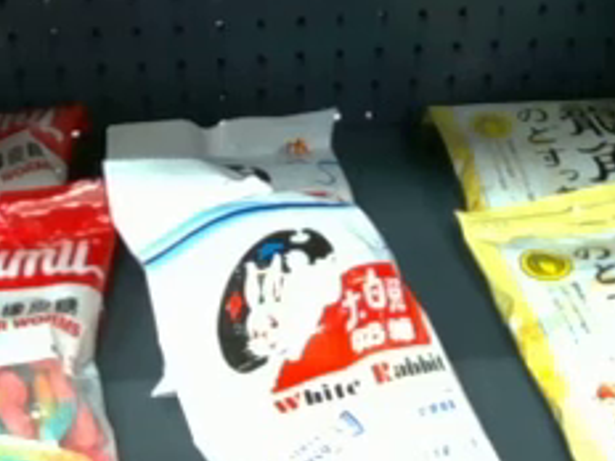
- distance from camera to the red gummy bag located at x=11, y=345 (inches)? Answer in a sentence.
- The distance from the camera to the red gummy bag located at x=11, y=345 comes out to 14.8 inches.
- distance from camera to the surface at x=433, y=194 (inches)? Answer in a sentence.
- The estimated depth of the surface at x=433, y=194 from the camera is 19.9 inches.
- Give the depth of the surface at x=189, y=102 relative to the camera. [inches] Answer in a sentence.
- The camera is separated from the surface at x=189, y=102 by 20.8 inches.
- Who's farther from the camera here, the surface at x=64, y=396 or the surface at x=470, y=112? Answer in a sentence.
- Of the surface at x=64, y=396 and the surface at x=470, y=112, the one farther from the camera is the surface at x=470, y=112.
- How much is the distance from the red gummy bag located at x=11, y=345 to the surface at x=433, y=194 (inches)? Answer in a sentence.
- The vector from the red gummy bag located at x=11, y=345 to the surface at x=433, y=194 has a length of 9.9 inches.
